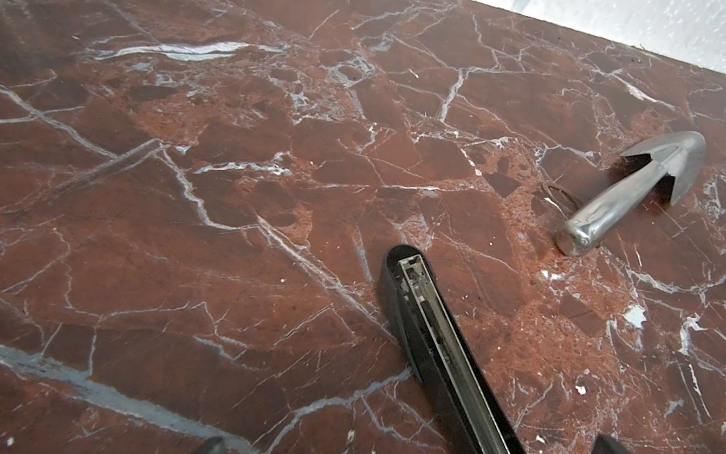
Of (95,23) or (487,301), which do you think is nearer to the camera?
(487,301)

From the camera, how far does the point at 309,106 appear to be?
287mm

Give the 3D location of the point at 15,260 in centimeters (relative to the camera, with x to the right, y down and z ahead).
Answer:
(-16.2, 1.6, 19.6)

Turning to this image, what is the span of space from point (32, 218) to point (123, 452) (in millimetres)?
123

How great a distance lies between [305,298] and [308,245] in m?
0.032

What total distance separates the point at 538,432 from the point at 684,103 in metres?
0.449

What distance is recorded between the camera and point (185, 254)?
209 mm

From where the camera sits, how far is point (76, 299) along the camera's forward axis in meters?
0.189

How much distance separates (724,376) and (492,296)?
175 millimetres

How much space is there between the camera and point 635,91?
0.399 metres

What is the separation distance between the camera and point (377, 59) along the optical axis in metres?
0.335

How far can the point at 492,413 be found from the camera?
161mm

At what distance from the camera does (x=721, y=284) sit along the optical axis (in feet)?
0.858

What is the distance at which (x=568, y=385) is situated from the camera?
0.198 meters

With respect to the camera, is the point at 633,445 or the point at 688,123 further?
the point at 688,123

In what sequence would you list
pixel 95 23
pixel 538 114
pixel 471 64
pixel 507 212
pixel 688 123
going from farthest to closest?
pixel 688 123
pixel 471 64
pixel 538 114
pixel 95 23
pixel 507 212

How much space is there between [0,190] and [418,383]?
23.5 centimetres

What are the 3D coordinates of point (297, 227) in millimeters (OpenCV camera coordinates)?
(-38, 1, 229)

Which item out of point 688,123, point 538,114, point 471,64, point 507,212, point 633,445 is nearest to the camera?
point 633,445

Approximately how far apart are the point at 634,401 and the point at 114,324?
0.941 ft

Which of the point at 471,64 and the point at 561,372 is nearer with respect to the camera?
the point at 561,372

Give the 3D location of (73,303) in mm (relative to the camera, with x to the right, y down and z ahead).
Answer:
(-133, 34, 188)

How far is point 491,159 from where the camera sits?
292 mm
